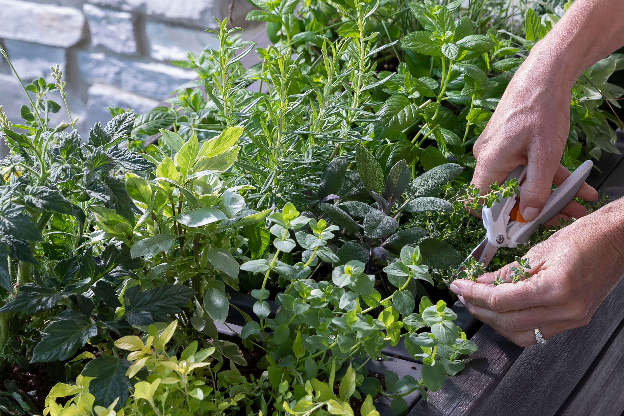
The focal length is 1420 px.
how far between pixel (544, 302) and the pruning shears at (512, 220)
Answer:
14.9 centimeters
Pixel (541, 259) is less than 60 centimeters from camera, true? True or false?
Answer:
False
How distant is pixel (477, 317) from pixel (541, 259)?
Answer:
7.4 centimeters
